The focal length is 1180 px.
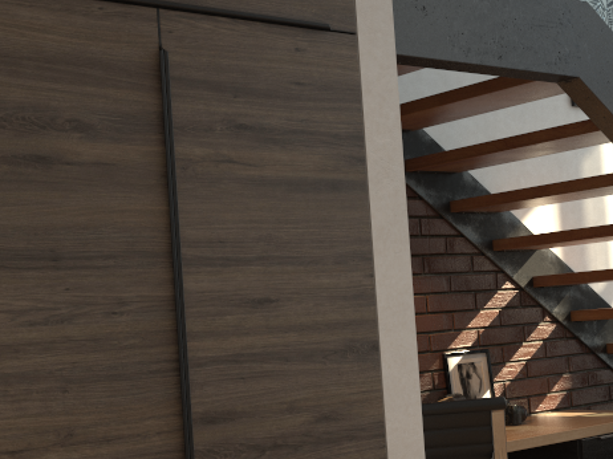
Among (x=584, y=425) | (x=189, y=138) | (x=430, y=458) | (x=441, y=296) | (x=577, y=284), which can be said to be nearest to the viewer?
(x=189, y=138)

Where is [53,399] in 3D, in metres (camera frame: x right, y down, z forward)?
(-0.53, 0.36, 2.50)

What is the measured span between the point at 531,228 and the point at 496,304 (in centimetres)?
44

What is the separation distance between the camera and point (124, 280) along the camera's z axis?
2.63 m

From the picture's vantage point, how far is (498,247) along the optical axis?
5.26 meters

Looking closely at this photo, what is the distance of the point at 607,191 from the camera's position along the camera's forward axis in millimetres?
4664

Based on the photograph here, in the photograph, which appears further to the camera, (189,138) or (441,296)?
(441,296)

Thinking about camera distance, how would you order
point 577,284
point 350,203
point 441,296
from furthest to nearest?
point 577,284 > point 441,296 > point 350,203

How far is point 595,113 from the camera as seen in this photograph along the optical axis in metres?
4.04

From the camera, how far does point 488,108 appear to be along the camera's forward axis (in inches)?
181

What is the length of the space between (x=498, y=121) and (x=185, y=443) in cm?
314

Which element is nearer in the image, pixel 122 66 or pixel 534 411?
pixel 122 66

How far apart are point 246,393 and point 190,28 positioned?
0.87m

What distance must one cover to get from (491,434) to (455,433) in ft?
0.36

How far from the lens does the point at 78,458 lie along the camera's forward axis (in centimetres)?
252

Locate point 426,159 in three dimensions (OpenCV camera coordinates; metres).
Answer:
(0.50, -0.29, 4.91)

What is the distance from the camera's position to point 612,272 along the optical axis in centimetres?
507

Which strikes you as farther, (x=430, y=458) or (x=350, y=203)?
(x=430, y=458)

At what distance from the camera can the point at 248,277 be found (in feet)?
9.29

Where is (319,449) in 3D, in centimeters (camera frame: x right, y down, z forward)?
(3, 54, 290)

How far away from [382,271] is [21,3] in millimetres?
1127

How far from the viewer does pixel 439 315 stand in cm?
506

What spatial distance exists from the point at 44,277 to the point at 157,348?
31 cm
